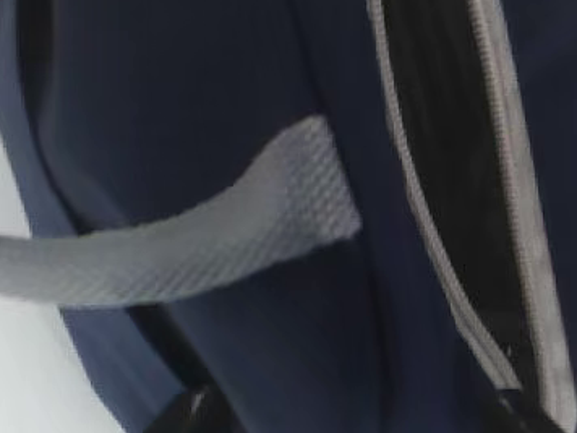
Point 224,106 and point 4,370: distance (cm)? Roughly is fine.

Around 22 cm.

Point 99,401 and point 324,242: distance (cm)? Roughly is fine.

Around 22 cm.

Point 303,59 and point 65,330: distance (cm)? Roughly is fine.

Around 22 cm.

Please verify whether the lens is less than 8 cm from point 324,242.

No.

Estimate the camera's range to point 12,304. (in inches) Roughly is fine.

Around 13 in.

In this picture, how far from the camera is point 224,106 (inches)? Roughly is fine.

Around 6 in.

